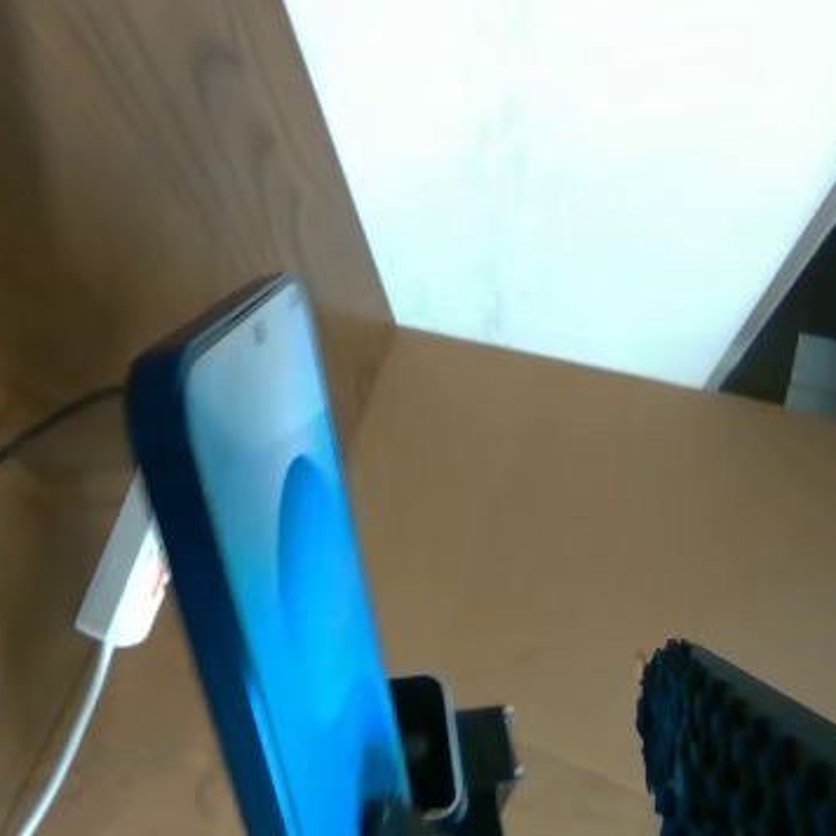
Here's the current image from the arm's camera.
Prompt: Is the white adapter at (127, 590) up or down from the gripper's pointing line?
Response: Down

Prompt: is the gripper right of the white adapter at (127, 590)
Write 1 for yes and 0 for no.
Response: 1

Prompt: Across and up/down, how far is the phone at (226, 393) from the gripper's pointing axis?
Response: Left: 1.1cm, up: 2.9cm

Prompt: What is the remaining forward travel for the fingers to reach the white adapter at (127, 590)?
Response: Around 29.7cm

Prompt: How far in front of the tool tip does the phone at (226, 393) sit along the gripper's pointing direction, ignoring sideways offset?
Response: Around 2.3cm

